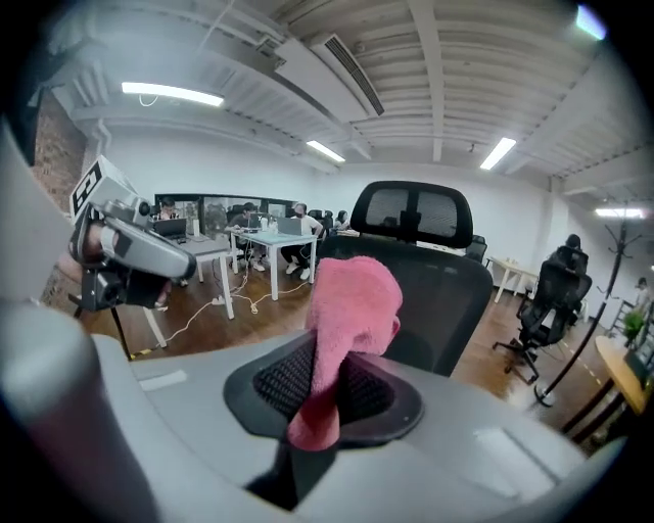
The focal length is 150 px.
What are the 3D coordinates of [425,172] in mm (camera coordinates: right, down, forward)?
(2336, -2029, 3033)

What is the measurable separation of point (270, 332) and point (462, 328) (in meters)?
1.472

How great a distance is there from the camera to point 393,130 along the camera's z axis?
8.127 feet

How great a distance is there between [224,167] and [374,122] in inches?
124.12

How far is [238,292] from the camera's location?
189.6cm

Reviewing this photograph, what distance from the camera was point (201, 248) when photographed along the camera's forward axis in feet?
3.715

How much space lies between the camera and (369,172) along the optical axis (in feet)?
12.567

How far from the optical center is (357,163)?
3989mm

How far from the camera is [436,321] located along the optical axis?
33.6 centimetres

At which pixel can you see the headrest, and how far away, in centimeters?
(413, 215), 40.9 centimeters

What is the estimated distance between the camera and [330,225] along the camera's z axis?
3453mm

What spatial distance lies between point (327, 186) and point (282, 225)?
3.248m

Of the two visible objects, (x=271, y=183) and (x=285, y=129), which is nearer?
(x=285, y=129)

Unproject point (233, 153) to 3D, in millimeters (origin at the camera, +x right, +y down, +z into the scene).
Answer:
(-2006, -2216, 2629)

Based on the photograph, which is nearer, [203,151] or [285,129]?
[203,151]

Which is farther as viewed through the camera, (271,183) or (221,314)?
(271,183)

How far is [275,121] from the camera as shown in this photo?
250.8cm

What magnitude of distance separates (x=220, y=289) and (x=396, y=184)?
7.729 feet
